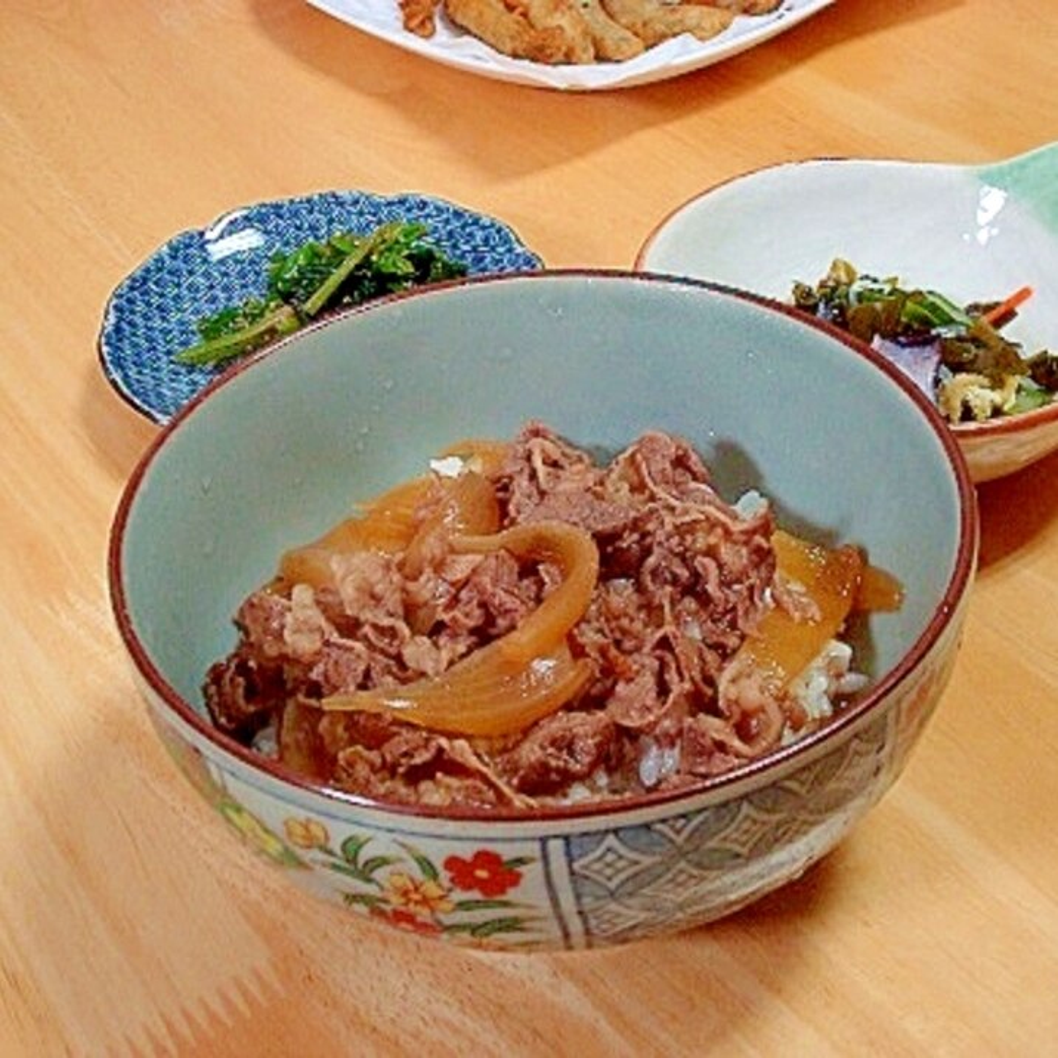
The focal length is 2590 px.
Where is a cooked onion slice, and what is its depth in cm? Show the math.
Location: (510, 658)
Edges: (430, 726), (596, 548)
Span in pixels = √((596 - 430)² + (726 - 548)²) = 243 px
Actual span ≈ 4.2 cm
Distance from the camera = focal length · actual span / span in pixels = 2590 · 4.2 / 243 = 44.8 cm
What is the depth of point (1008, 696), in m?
0.501
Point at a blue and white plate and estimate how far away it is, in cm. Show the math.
Location: (241, 275)
Edges: (99, 337), (489, 217)
Span in pixels = √((489 - 99)² + (337 - 217)²) = 408 px
Actual span ≈ 10.2 cm
Distance from the camera = focal length · actual span / span in pixels = 2590 · 10.2 / 408 = 64.7 cm
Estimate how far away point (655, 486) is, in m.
0.482
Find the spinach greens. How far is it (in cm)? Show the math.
Location: (322, 287)
Edges: (175, 358), (432, 243)
Span in pixels = √((432 - 175)² + (358 - 243)²) = 282 px
Actual span ≈ 6.8 cm
Distance from the camera = focal length · actual span / span in pixels = 2590 · 6.8 / 282 = 62.5 cm
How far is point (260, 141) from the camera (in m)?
0.728
